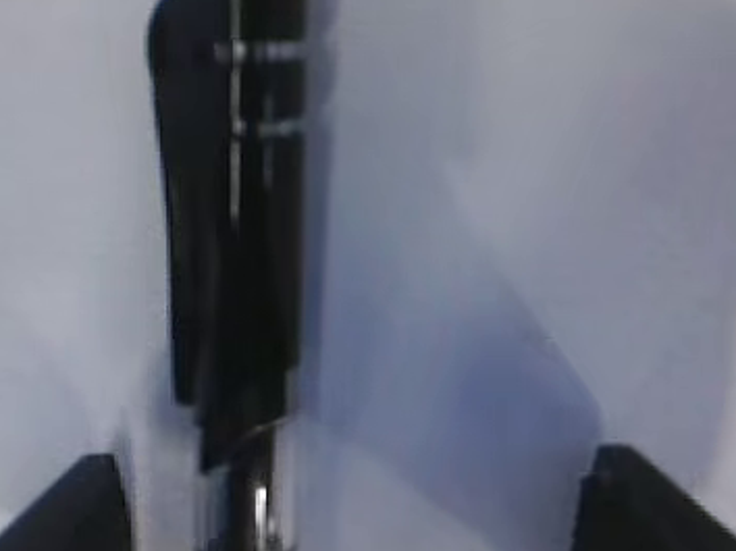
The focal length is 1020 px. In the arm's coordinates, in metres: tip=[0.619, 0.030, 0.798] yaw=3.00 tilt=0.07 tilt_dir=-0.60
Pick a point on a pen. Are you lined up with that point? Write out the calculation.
Pen: pixel (244, 369)
Where the gripper would land: (346, 474)
Gap right in the picture ≈ -0.011 m
Gap up in the picture ≈ 0.019 m
Picture right, in the arm's axes = (cos(yaw), sin(yaw)) = (cos(3.00), sin(3.00)) = (-0.990, 0.141)
Picture up, in the arm's axes = (-sin(yaw), cos(yaw)) = (-0.141, -0.990)
Move = gap right · picture right + gap up · picture up = -0.011 · (-0.990, 0.141) + 0.019 · (-0.141, -0.990) = (0.008, -0.020) m
Target = tip + move = (0.619, 0.030) + (0.008, -0.020) = (0.627, 0.010) m
Length of the move = √(0.008² + (-0.020)²) = 0.022 m
Lined up (within 0.02 m)? 0.022 ≥ 0.02, so no
